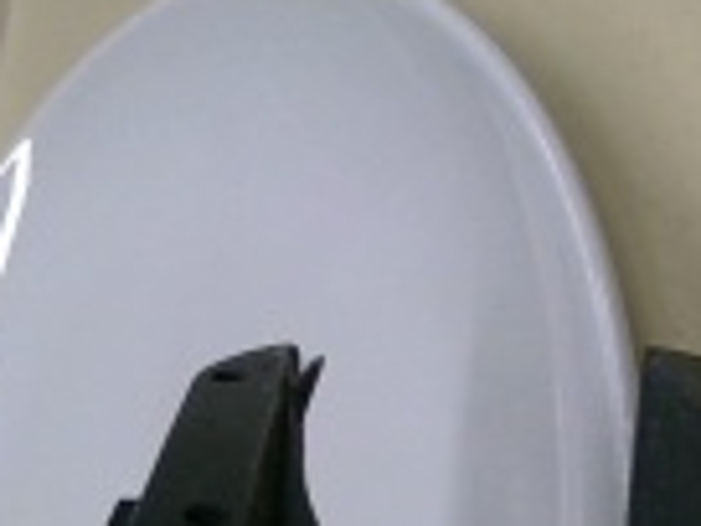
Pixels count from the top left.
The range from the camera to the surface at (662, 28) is 0.154 m.
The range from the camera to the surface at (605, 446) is 0.119 m.
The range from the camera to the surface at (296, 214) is 0.196 m.
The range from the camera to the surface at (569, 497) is 0.122 m.
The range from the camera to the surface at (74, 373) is 0.232 m.
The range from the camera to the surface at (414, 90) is 0.179 m.
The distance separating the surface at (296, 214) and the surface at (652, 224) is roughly 0.069 m.
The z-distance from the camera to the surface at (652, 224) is 0.146 m.
